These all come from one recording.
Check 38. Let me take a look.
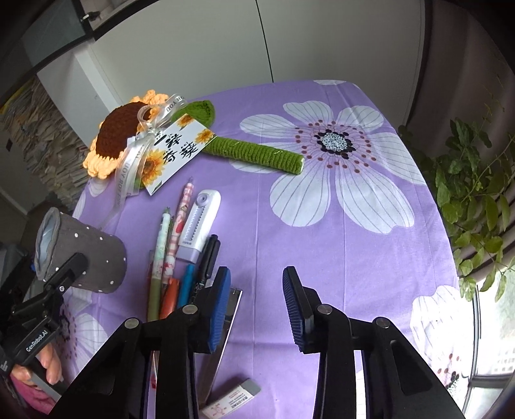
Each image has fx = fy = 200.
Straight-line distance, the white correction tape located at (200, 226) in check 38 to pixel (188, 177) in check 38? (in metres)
Around 0.090 m.
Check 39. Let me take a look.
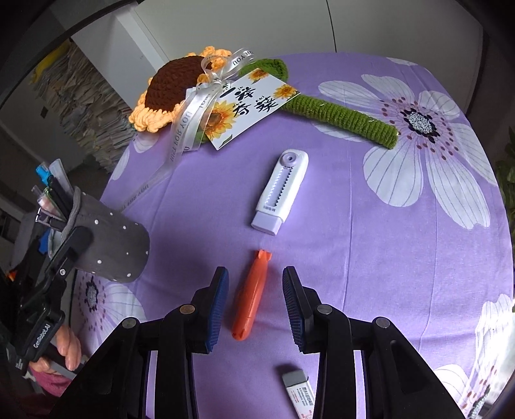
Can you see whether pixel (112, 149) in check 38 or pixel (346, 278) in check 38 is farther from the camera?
Pixel (112, 149) in check 38 is further away.
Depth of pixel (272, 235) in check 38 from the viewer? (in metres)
Approximately 0.183 m.
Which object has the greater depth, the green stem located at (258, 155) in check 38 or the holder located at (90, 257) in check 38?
the green stem
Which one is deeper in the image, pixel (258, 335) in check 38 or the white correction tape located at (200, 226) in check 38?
Looks like the white correction tape located at (200, 226) in check 38.
